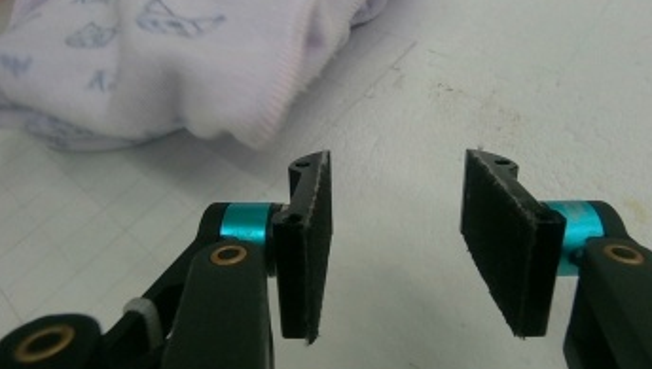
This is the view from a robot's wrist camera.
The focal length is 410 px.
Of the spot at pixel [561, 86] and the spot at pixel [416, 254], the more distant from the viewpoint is the spot at pixel [561, 86].
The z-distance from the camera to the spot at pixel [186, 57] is 16.1 cm.
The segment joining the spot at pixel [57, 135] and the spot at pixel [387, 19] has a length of 18.6 cm.
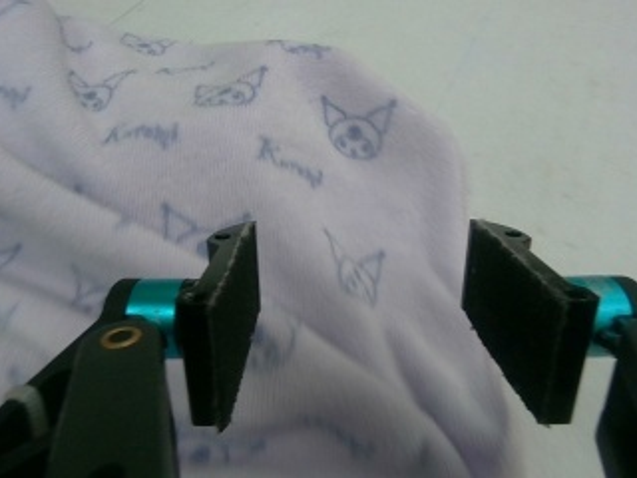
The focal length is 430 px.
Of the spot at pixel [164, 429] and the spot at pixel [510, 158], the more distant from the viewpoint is the spot at pixel [510, 158].
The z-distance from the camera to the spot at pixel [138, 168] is 16.2 cm.
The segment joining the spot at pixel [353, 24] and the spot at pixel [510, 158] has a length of 12.2 cm.
